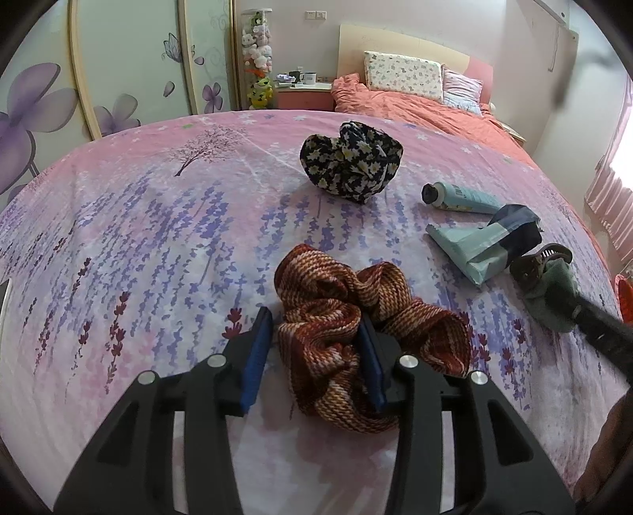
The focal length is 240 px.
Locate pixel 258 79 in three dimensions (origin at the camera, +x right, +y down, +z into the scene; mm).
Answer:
(-457, -1449, 1552)

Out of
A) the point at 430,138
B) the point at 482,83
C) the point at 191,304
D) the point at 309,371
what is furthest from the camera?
the point at 482,83

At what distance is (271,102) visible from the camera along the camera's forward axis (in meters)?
1.688

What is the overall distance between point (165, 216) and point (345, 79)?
1850 millimetres

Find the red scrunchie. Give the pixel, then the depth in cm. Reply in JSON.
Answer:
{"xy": [356, 337], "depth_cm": 9.9}

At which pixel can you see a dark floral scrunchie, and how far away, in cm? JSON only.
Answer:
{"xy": [352, 159], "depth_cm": 15.4}

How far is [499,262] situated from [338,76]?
209.1 centimetres

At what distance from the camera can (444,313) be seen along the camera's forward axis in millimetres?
97

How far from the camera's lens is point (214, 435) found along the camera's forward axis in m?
0.045

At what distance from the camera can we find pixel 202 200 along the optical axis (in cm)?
19.0

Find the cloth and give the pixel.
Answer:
(554, 293)

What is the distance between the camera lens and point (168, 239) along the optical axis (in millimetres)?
161

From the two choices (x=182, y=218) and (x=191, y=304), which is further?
(x=182, y=218)

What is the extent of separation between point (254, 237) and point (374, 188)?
0.301ft

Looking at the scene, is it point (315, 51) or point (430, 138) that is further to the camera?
point (315, 51)

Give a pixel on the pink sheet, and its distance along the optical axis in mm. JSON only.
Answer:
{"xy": [158, 246], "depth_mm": 156}

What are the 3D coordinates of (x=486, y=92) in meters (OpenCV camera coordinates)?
(1.625, -1.567, 1.452)

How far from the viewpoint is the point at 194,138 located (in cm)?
28.0

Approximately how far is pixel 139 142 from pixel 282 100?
164.9cm

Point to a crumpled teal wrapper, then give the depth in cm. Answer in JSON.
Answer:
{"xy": [487, 242], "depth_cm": 13.8}

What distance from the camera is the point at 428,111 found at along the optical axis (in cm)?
129.8

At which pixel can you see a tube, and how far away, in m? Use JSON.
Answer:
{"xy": [459, 196], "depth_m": 0.182}

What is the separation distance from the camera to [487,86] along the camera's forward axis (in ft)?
4.616
